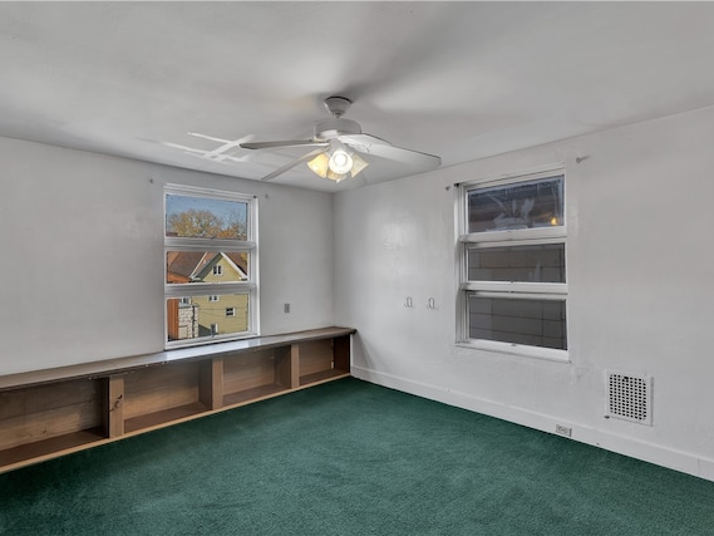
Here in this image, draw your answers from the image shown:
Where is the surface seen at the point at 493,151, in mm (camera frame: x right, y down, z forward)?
(1155, -984, 3394)

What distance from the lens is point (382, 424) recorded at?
3.39 meters

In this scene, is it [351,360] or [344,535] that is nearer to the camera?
[344,535]

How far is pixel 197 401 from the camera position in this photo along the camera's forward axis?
3888mm

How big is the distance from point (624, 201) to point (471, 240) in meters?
1.29

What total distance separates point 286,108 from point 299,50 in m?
0.67

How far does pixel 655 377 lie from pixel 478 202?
6.48ft

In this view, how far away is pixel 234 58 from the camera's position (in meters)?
1.85

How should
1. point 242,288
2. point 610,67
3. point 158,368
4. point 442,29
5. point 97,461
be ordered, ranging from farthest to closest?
point 242,288
point 158,368
point 97,461
point 610,67
point 442,29

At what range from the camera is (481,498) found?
7.59 ft

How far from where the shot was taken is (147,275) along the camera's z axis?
358 centimetres

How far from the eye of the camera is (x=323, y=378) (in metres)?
4.62

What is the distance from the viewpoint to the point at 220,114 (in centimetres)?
253

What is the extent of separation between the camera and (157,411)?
143 inches

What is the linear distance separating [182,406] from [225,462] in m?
1.27

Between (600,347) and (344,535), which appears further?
(600,347)

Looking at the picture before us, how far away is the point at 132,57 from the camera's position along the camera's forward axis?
183 centimetres

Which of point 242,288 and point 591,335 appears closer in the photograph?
point 591,335

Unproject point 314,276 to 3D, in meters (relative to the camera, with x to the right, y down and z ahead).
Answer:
(-0.53, 0.11, 4.94)

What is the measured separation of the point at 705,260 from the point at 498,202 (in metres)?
1.58

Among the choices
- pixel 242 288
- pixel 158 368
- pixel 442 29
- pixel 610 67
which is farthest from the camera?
pixel 242 288

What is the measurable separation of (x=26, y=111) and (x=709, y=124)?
13.8 ft

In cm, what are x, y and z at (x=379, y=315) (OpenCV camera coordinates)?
(26, 54, 457)
